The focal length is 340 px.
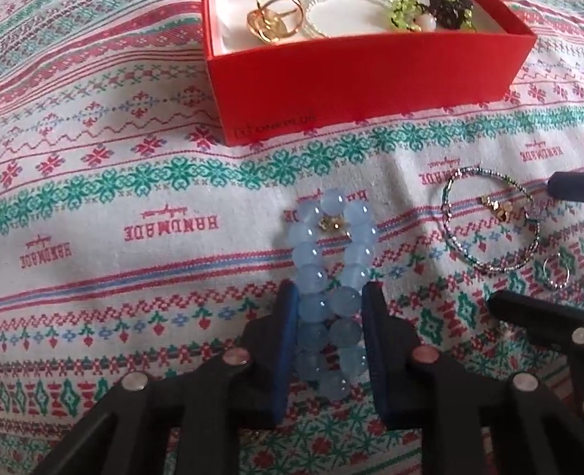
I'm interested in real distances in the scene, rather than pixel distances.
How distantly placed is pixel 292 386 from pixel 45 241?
0.424 ft

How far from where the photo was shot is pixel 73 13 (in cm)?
19.3

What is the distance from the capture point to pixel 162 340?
0.123 m

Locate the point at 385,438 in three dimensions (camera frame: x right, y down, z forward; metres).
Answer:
(0.033, 0.078, 0.109)

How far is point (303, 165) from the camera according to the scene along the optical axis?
159 mm

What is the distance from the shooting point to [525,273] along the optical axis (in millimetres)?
134

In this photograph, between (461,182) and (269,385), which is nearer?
(269,385)

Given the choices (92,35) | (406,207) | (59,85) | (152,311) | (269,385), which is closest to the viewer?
(269,385)

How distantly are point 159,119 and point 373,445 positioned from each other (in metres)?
0.182

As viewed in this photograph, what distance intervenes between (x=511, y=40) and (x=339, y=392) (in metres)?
0.191

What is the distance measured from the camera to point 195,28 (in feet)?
0.630

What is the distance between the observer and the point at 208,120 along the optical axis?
0.167m

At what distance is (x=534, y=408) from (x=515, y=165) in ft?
0.494

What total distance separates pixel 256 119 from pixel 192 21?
11.5 centimetres

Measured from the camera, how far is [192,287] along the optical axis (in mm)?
130

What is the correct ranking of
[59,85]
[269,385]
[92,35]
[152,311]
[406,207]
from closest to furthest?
[269,385], [152,311], [406,207], [59,85], [92,35]

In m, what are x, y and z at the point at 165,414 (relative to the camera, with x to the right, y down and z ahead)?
(-0.031, 0.042, 0.068)

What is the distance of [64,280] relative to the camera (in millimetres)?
129

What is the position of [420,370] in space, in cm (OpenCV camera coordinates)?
(3.0, 3.2, 7.1)

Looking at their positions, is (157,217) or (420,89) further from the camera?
(420,89)

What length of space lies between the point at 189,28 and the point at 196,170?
124 millimetres

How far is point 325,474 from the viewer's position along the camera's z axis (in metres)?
0.101

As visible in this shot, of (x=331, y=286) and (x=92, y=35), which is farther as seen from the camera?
(x=92, y=35)
